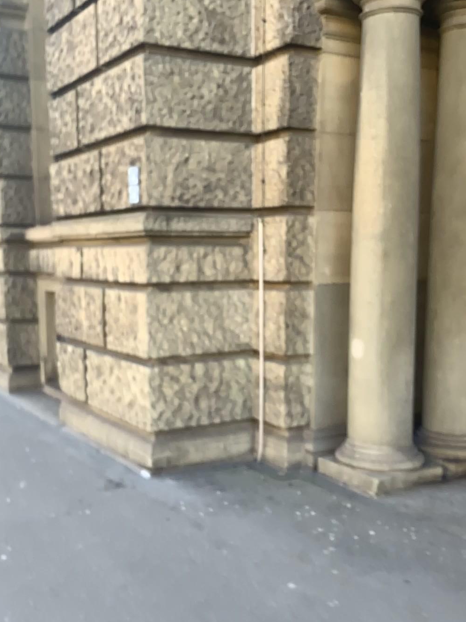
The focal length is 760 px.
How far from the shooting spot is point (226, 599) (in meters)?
3.27

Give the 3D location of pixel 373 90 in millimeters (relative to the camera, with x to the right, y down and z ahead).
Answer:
(854, -1341, 4697)

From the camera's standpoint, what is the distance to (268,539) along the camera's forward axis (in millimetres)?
3940

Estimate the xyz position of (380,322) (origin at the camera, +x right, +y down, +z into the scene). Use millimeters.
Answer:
(920, 70, 4755)

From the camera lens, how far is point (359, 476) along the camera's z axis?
4686 millimetres

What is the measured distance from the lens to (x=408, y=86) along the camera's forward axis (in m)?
4.77

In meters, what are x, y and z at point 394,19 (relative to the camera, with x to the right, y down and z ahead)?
(0.97, -1.75, 4.68)

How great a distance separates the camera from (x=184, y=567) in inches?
141

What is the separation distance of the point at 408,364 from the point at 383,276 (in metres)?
0.65

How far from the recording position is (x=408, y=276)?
4836mm

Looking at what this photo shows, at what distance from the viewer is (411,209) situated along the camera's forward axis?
4.85m

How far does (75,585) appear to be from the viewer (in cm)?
336

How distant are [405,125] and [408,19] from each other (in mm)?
637

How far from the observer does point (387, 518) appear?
13.9 ft
